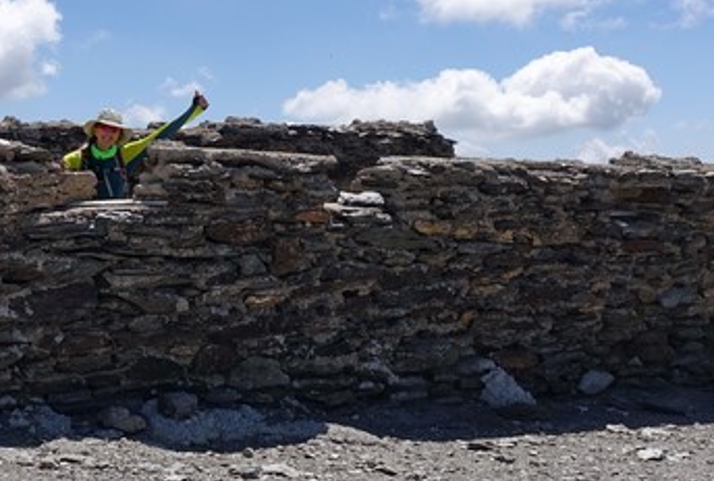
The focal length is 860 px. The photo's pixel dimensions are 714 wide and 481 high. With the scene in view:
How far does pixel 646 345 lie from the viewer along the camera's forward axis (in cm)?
1270

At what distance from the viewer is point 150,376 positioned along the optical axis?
9.13 metres

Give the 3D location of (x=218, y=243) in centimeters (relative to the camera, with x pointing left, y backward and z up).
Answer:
(158, -960, -3)

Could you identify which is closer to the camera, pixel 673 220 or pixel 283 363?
pixel 283 363

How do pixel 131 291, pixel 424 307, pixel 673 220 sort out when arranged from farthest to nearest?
pixel 673 220 > pixel 424 307 > pixel 131 291

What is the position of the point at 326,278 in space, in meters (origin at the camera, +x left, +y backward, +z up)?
(0.38, -10.20, -0.45)

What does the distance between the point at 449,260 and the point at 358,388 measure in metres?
2.06

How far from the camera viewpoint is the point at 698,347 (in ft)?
43.3

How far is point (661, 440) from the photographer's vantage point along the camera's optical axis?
34.2 ft

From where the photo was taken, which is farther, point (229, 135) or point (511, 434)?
point (229, 135)

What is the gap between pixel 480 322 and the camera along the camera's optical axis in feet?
37.0

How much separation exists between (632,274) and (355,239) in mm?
4457

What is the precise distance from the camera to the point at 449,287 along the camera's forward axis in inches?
434

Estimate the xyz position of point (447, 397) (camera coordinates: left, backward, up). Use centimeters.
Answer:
(-108, -1079, -193)

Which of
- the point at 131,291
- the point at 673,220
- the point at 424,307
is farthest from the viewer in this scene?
the point at 673,220

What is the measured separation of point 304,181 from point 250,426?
289cm

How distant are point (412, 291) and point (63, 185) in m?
4.41

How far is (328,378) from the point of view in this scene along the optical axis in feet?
33.1

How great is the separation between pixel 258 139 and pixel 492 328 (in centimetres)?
571

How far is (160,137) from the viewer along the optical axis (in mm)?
12137

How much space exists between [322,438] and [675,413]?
5.20 metres

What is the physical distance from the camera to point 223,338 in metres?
9.54

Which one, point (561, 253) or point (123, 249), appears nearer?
point (123, 249)
